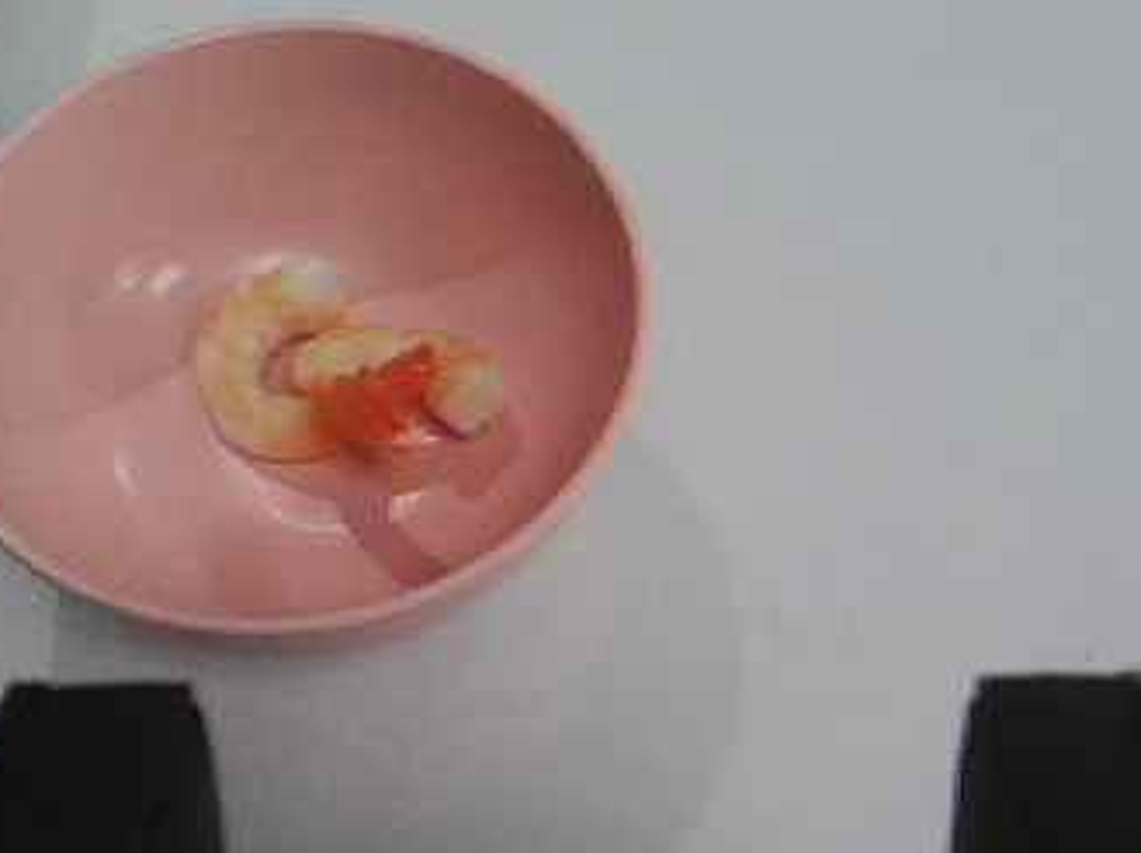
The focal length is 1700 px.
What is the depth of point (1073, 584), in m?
0.352
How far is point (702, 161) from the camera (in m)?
0.408
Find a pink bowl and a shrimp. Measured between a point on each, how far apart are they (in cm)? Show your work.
Pink bowl: pixel (376, 150), depth ≈ 36.1 cm
Shrimp: pixel (293, 299), depth ≈ 35.9 cm
Difference across the image ≈ 3.6 cm
Depth difference = 36.1 - 35.9 = 0.2 cm
Distance = sqrt(difference across the image^2 + depth difference^2) = sqrt(3.6^2 + 0.2^2) = 3.6 cm
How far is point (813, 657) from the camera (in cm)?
34.3
